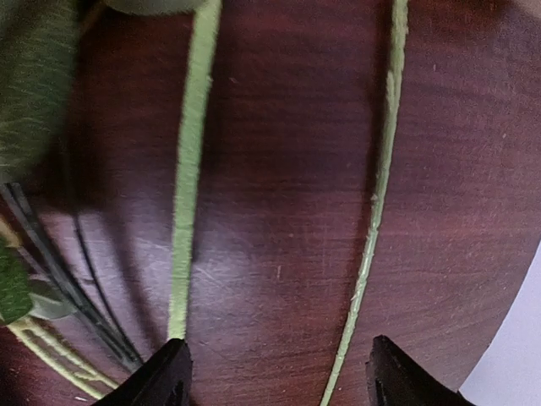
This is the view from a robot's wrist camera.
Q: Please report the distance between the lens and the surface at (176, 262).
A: 12.0 centimeters.
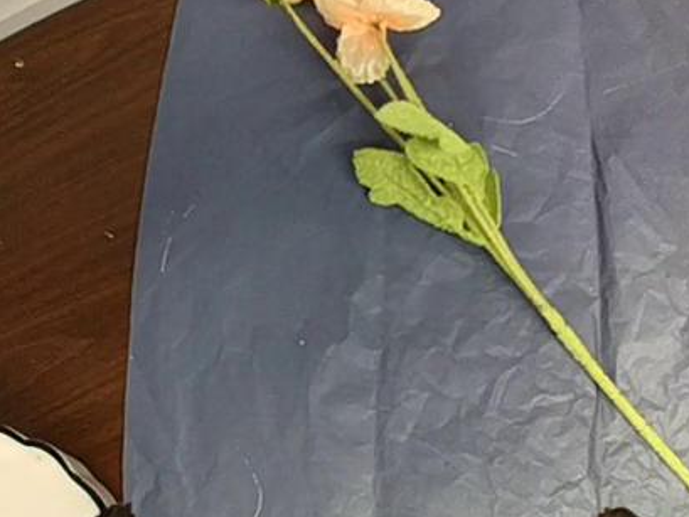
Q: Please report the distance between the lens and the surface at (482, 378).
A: 29.5 centimeters.
